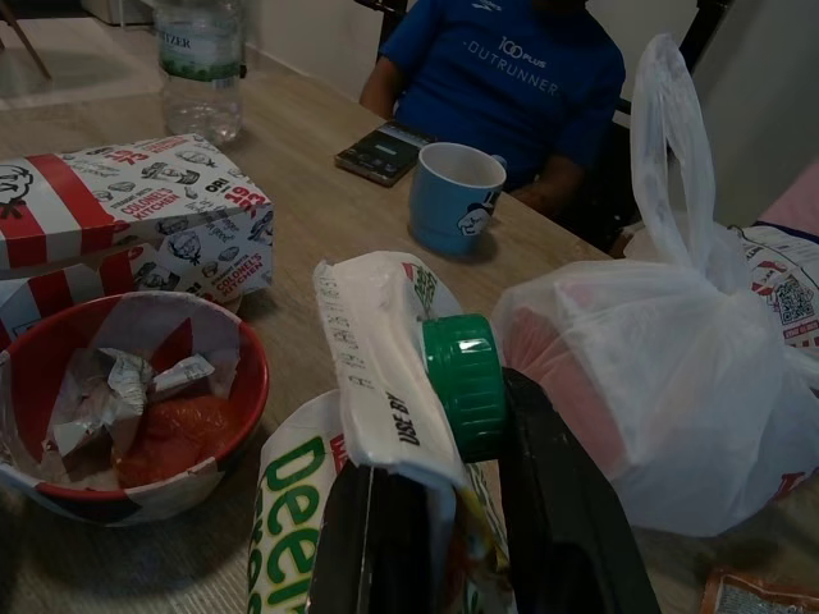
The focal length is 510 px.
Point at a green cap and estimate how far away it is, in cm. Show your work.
Location: (463, 385)
Endpoints: (452, 316), (484, 459)
Size in the image = sqrt((484 - 452)**2 + (459 - 316)**2) = 147 px
Physical size ~ 2.6 cm
Distance from the camera = focal length * physical size / size in the image = 510 * 2.6 / 147 = 9.0 cm
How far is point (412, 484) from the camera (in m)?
0.070
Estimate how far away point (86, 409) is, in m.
0.268
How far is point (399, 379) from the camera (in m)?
0.074
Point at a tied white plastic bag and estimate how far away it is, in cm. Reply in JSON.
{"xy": [666, 371], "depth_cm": 28.4}
